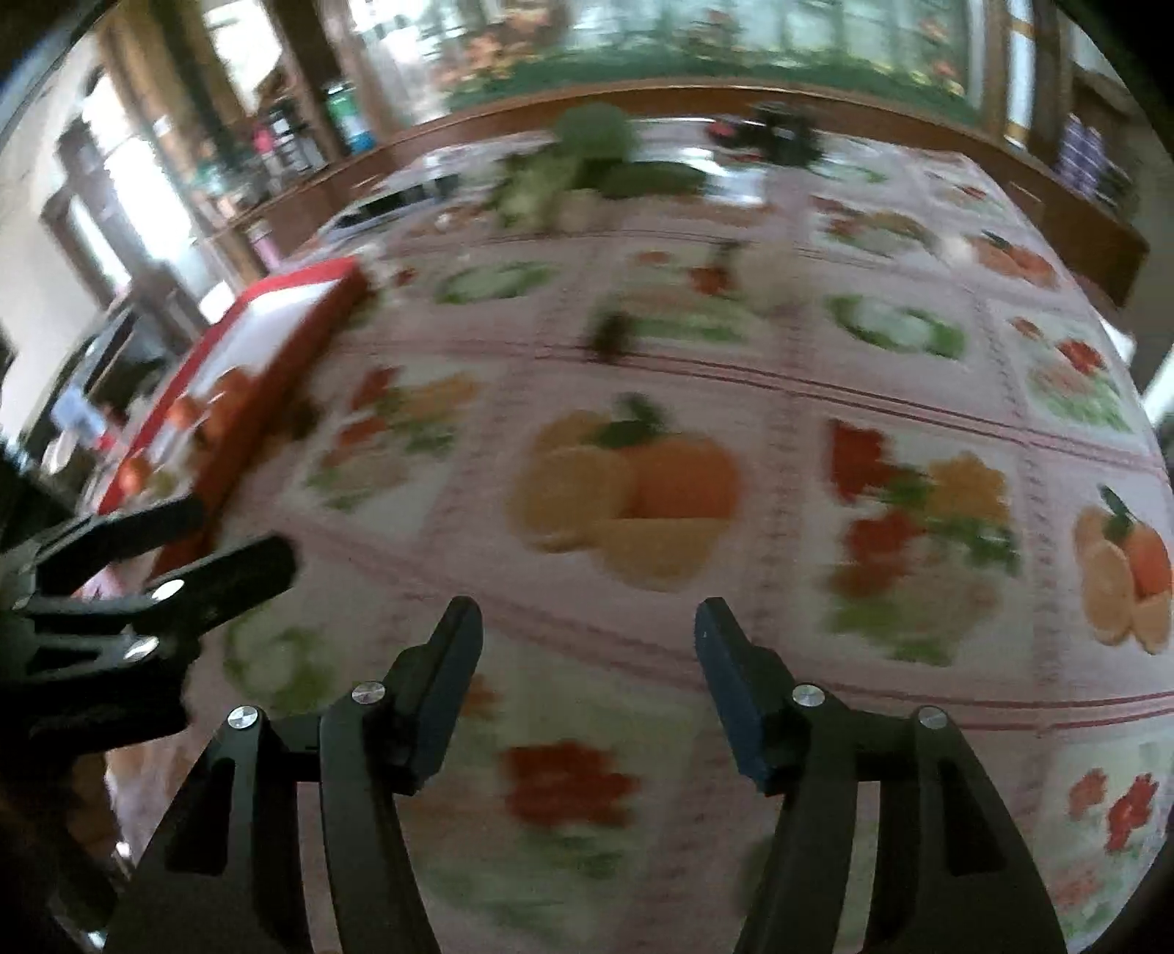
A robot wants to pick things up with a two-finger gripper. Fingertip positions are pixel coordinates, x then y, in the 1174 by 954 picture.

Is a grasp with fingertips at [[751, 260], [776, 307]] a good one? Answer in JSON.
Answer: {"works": true}

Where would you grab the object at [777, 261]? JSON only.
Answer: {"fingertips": [[712, 297], [810, 267]]}

